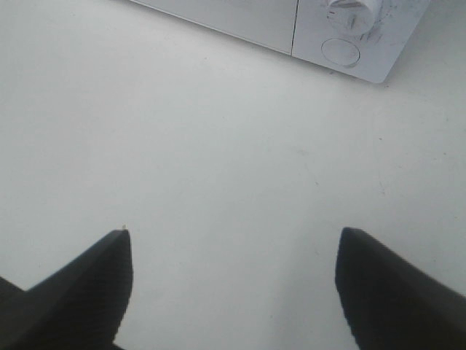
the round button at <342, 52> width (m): 0.04
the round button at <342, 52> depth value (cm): 34
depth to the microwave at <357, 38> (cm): 31
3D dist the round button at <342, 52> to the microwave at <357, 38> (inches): 1
